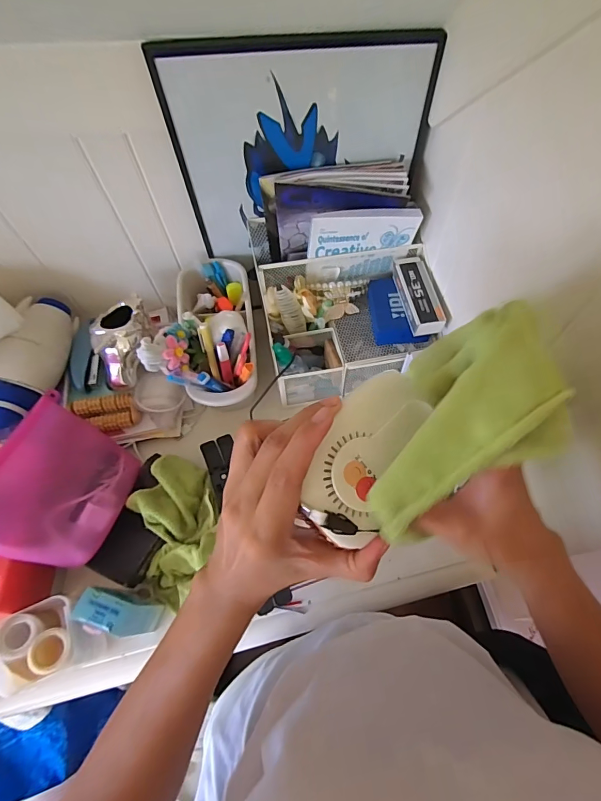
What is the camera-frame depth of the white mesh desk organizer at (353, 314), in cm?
64.1
